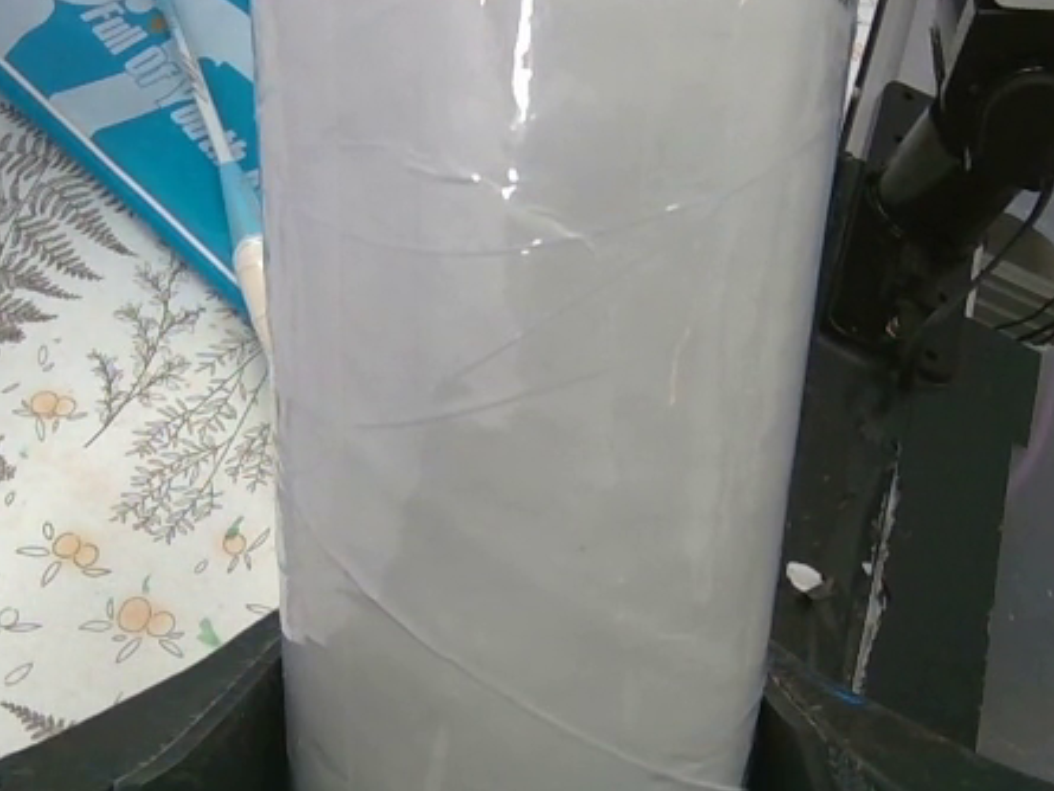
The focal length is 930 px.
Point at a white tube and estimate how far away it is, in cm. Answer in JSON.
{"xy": [548, 143], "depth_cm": 7.4}
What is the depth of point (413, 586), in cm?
8.6
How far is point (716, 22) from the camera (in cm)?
7.3
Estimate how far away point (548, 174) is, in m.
0.074
